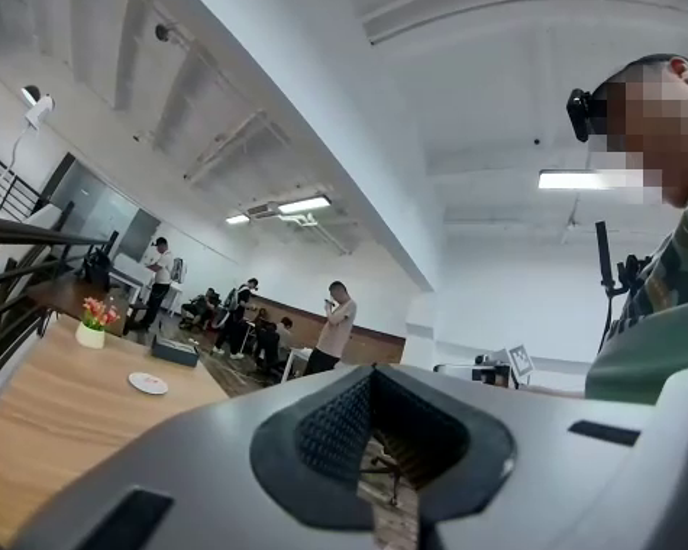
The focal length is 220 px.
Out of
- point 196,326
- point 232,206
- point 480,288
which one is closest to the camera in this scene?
point 480,288

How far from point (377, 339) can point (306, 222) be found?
7.535ft

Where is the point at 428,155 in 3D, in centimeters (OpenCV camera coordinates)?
(101.0, -145.8, 230.7)

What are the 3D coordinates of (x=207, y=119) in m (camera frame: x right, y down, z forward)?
(-2.440, -2.619, 2.972)

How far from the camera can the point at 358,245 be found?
4402mm

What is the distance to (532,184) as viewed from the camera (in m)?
1.853

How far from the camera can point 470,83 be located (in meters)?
1.351

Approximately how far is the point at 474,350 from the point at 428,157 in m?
2.560

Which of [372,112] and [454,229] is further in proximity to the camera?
[454,229]

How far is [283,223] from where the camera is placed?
5.213 meters

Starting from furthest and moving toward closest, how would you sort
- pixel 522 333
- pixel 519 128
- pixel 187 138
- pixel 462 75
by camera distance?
pixel 187 138, pixel 522 333, pixel 519 128, pixel 462 75

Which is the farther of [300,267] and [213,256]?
[213,256]

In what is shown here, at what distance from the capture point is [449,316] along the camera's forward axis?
9.191 feet

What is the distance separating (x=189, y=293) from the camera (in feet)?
17.928

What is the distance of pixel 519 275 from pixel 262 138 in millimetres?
4260

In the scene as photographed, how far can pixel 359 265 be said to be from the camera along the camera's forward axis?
4.183m

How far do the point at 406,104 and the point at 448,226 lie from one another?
180.6cm

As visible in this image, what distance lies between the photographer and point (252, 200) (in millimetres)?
5007

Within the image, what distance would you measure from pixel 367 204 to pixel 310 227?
116.39 inches

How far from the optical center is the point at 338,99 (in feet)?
3.852

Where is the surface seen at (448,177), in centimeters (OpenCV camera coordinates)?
(121.8, -114.7, 223.7)

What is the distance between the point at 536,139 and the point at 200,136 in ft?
17.591

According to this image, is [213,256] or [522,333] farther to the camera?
[213,256]
